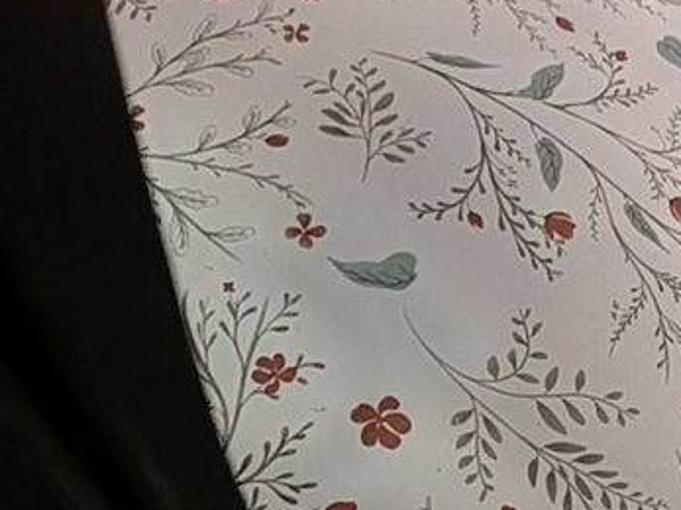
the spot at pixel [340, 18] depth (from camera) (inches): 10.6
estimated depth of the spot at pixel [352, 367] (inches): 7.9
lens-to-spot at pixel [499, 261] distance (inches): 8.6
the spot at pixel [199, 112] depth (inches): 9.6
the spot at pixel [564, 273] depth (inches): 8.6
the spot at pixel [523, 61] camera distance (inches): 10.3
the spot at pixel [613, 254] distance from lens (inches): 8.8
